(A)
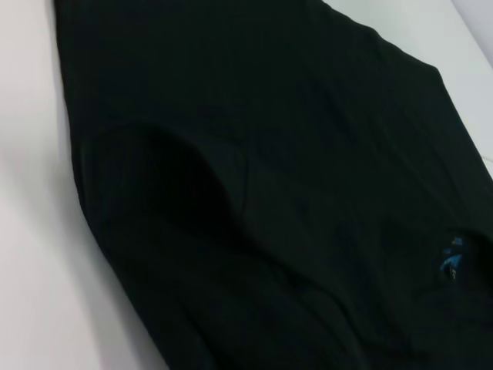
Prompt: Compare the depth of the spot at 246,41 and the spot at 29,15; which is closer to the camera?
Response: Checking the spot at 246,41 against the spot at 29,15, the one with less depth is the spot at 29,15.

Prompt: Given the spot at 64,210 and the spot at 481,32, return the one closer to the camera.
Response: Comparing the spot at 64,210 and the spot at 481,32, the smaller distance from the camera belongs to the spot at 64,210.

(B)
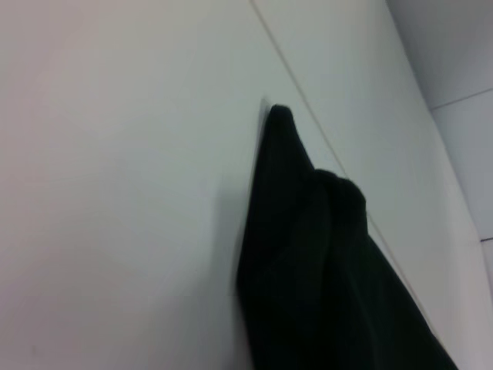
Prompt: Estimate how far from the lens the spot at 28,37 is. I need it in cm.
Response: The spot at 28,37 has a depth from the camera of 14.6 centimetres.

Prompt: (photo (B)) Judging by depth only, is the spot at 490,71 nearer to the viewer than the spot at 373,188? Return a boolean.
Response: false

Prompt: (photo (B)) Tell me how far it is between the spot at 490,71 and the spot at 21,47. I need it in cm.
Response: The Euclidean distance from the spot at 490,71 to the spot at 21,47 measures 94.7 centimetres.

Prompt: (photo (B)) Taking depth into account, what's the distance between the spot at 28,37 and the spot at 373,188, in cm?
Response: In the real scene, the spot at 28,37 and the spot at 373,188 are separated by 36.9 centimetres, point to point.

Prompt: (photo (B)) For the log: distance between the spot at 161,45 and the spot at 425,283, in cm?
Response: Taking depth into account, the spot at 161,45 and the spot at 425,283 are 44.0 centimetres apart.

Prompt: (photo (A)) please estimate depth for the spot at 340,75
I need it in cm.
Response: Seen from the camera, the spot at 340,75 lies at a depth of 44.2 centimetres.

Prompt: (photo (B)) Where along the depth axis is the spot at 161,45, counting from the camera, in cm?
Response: The spot at 161,45 appears at a camera distance of 20.8 centimetres.

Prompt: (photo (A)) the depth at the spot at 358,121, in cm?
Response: The estimated depth of the spot at 358,121 from the camera is 41.7 centimetres.

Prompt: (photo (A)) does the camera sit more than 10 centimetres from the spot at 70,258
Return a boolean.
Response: true

